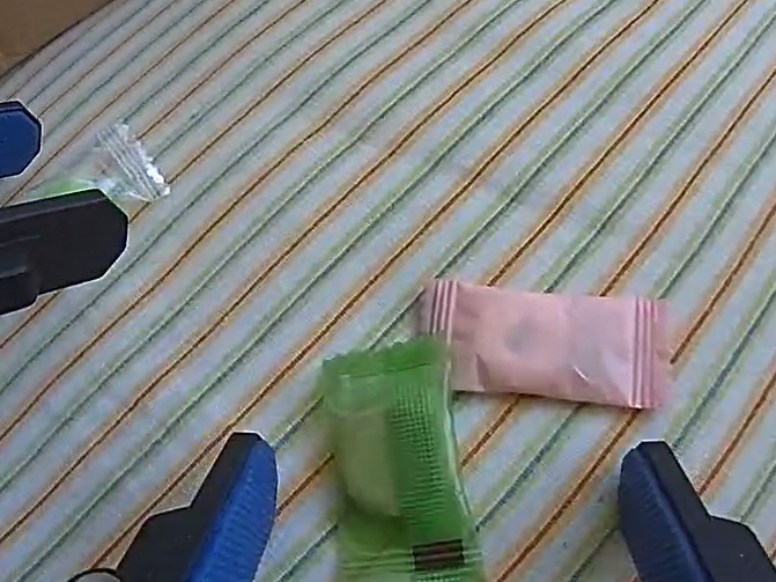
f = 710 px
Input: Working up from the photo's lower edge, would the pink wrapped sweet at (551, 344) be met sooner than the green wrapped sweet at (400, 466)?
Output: no
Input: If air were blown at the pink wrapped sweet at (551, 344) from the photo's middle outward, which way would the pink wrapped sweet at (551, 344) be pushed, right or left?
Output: right
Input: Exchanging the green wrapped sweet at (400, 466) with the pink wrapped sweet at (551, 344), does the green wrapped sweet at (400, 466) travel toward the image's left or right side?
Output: right
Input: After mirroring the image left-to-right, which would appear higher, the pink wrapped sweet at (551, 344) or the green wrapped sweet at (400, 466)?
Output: the pink wrapped sweet
